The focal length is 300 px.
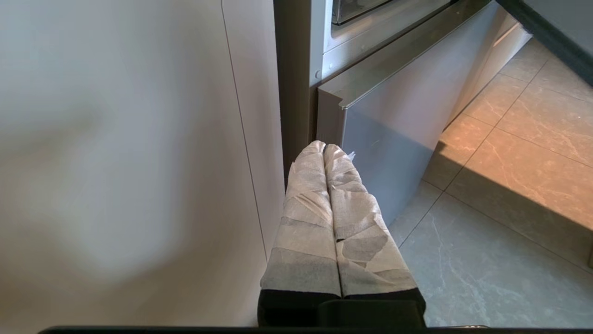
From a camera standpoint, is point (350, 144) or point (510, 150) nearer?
point (350, 144)

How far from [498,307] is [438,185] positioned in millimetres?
496

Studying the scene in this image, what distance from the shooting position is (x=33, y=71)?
0.20m

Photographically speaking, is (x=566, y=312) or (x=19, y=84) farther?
(x=566, y=312)

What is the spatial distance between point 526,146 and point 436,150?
1.461 feet

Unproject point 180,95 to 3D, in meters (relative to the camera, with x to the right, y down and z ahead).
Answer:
(-0.110, -0.070, 0.291)

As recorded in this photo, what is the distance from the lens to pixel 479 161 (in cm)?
138.0

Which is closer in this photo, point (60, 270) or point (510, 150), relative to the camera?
point (60, 270)

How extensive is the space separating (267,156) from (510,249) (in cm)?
108.7

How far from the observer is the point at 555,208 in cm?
120.8

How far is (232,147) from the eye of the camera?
385mm

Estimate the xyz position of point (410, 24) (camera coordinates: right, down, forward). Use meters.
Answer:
(0.209, -0.262, 0.549)

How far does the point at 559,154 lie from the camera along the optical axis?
140.2cm

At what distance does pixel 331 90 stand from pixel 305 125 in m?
0.07

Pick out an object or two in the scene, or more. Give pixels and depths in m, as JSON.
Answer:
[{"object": "tiled floor", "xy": [509, 194], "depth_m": 1.256}]

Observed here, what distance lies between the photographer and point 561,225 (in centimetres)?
115.7

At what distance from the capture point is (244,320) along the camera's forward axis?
29.48 inches

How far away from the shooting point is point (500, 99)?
66.26 inches
